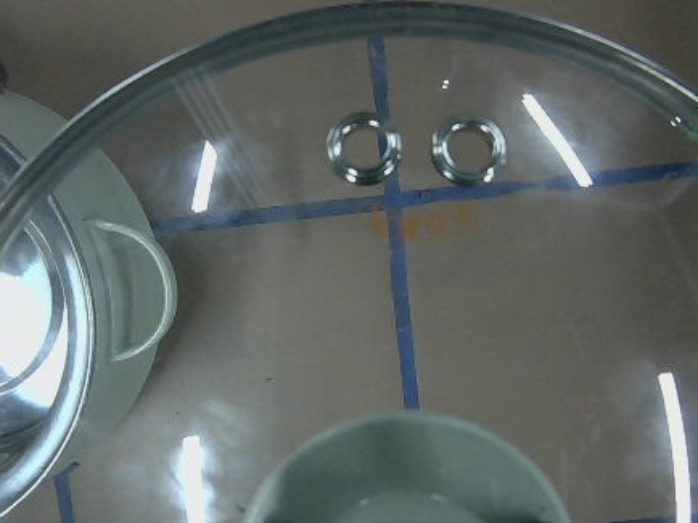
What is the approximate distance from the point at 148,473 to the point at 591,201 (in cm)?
34.5

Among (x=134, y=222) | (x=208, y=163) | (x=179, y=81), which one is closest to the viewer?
(x=179, y=81)

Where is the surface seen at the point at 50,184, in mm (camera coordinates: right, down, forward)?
(-72, -19, 181)

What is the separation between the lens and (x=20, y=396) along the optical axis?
1.483ft

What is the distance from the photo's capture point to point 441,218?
0.477 metres

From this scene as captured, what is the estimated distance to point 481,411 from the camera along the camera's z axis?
49.1 centimetres

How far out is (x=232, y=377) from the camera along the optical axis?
0.494 meters

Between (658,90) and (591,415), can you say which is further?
(591,415)

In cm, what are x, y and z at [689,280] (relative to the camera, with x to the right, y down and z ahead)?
(21.9, 1.2, 47.6)

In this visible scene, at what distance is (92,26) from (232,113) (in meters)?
0.104

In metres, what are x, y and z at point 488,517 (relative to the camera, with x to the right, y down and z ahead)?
(0.027, 0.050, 0.143)

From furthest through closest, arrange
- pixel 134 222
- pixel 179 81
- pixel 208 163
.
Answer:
pixel 208 163 > pixel 134 222 > pixel 179 81

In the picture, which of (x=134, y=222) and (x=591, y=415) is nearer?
(x=134, y=222)

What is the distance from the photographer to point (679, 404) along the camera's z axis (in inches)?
19.13

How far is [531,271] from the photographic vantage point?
47.9cm

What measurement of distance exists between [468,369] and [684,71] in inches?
9.03

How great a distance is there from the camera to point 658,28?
0.459 metres

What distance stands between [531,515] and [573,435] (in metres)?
0.370

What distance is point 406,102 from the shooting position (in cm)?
45.8

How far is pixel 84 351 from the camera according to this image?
36.9 centimetres

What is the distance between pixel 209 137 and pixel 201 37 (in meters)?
0.062

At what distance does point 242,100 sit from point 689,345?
32.6 cm

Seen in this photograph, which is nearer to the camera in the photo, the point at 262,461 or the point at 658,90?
the point at 658,90
